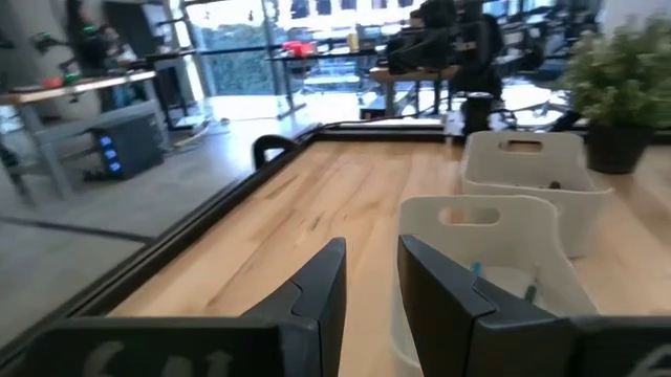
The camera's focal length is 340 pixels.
- the surface at <78, 238> depth estimate: 7.4 feet
- distance between the surface at <494, 76> and the surface at <281, 57>: 14.2 feet
- viewer distance to the surface at <622, 270>: 1.1 feet
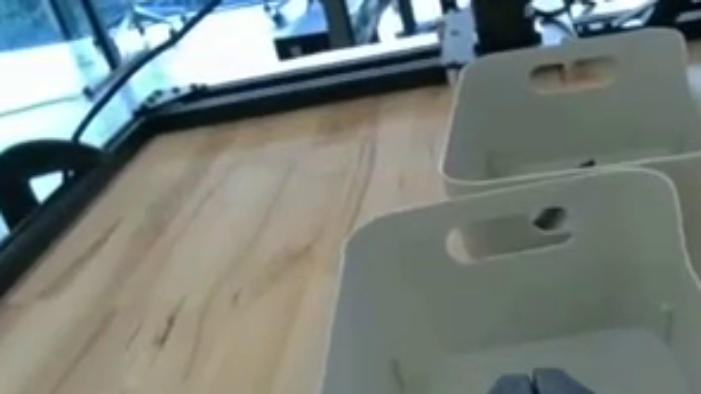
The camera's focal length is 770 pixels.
- the surface at <592, 385> depth estimate: 1.0 feet
- distance between the surface at <528, 307> and the surface at <459, 290>: 0.1 feet
- viewer distance to the surface at <15, 331>: 1.7 feet
